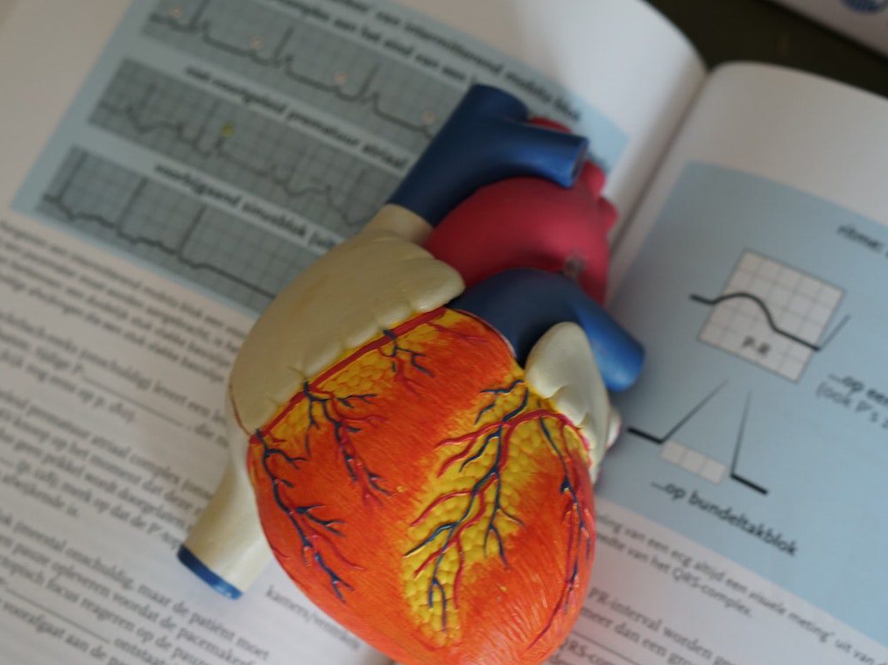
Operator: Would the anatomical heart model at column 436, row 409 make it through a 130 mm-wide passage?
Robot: Yep.
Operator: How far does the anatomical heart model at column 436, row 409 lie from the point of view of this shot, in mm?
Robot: Maybe 230 mm.
